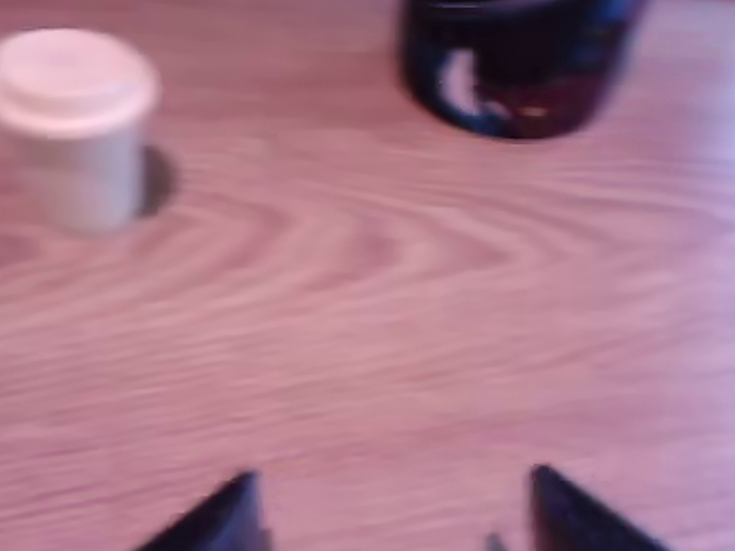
10 cm — is the table at (354, 337) closer than that to the camera? Reply YES or NO.
NO

Which is farther from the spot the photo was taken from, the spot at (371, 29) or the spot at (67, 76)?
spot at (371, 29)

Please report the distance between the lens and the spot at (255, 257). Measure in cm. Just the number.
22.1

So which is further, the spot at (546, 445) or the spot at (538, 479)?
spot at (546, 445)

Compute the depth of the spot at (426, 331) in camera coordinates. Measure in cm. Just the number.
21.0

Camera-to-spot at (555, 373) range in cm? Just the number.
20.5

I'm wondering how far the spot at (426, 331) is from the spot at (538, 479). Measure in cm. Just the number.
8.6

Measure the straight-line distance from the spot at (371, 29) to the table at (354, 337). Measure in cm. Just the number.
14.8

